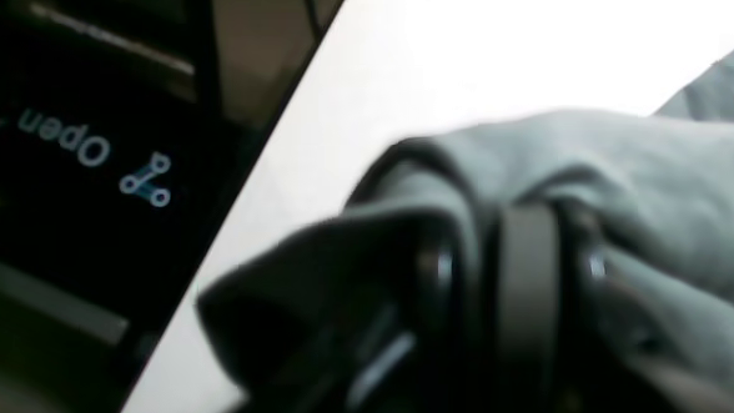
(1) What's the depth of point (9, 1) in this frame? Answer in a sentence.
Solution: From the look of it, point (9, 1) is 39.7 inches from the camera.
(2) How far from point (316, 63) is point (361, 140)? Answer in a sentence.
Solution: The 3D distance between point (361, 140) and point (316, 63) comes to 2.0 inches.
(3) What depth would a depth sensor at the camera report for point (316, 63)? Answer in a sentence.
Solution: From the lens, point (316, 63) is about 14.5 inches away.
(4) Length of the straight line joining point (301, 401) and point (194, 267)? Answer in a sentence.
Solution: A string stretched from point (301, 401) to point (194, 267) would measure 29.0 inches.
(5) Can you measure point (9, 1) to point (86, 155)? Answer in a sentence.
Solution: In the real scene, point (9, 1) and point (86, 155) are separated by 10.7 inches, point to point.
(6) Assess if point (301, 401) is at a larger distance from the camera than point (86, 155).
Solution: No
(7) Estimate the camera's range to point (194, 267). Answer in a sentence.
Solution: Measured from the camera, point (194, 267) is 31.1 inches away.
